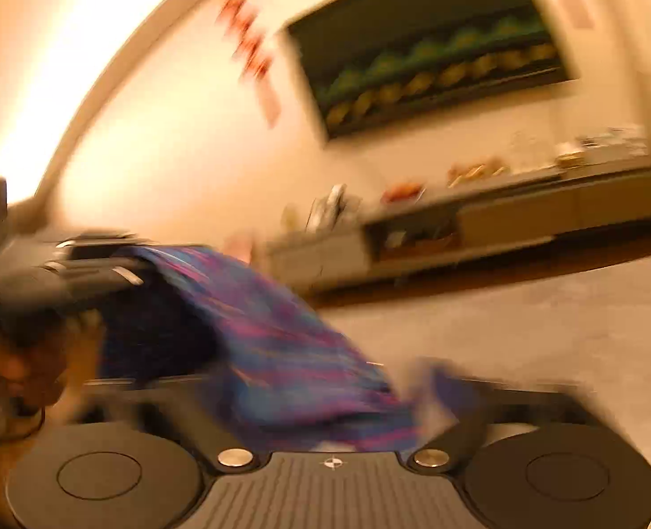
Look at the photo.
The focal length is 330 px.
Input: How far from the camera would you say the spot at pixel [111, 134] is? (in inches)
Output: Somewhere near 102.5 inches.
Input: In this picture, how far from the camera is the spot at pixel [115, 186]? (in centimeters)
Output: Its depth is about 286.5 centimeters.
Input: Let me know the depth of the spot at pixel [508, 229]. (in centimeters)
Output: Somewhere near 145.7 centimeters.
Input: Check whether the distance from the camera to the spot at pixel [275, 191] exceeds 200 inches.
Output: No.
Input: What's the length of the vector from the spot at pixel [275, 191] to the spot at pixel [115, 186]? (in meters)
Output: Estimated: 1.923 meters.
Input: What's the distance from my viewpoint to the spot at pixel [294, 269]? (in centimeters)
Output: It's 205.9 centimeters away.
